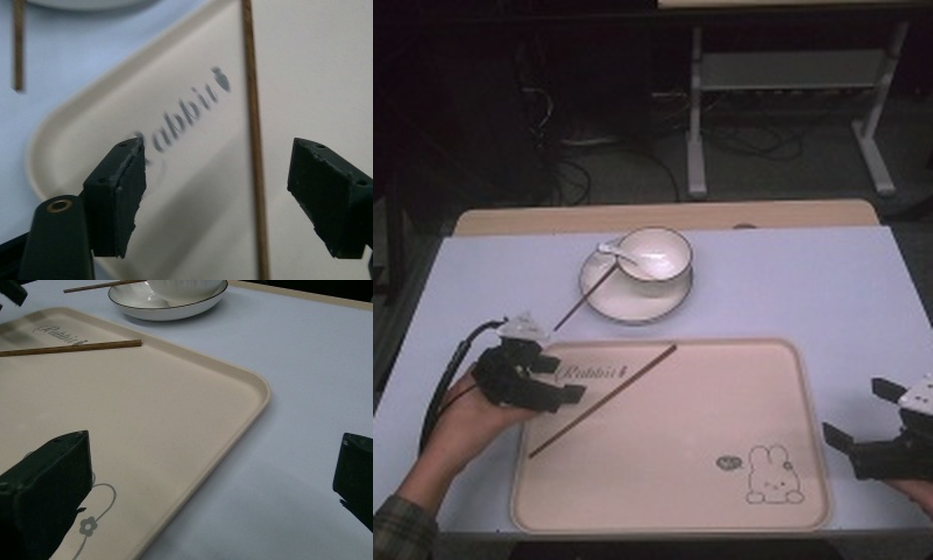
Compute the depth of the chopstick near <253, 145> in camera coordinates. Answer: Around 16 cm
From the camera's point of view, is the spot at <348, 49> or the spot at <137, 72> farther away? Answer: The spot at <348, 49>
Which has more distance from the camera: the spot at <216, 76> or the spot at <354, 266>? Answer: The spot at <216, 76>
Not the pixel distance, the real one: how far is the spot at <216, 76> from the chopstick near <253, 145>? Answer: Around 6 cm
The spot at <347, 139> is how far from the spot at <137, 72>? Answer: Around 15 cm
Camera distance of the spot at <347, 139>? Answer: Around 17 cm
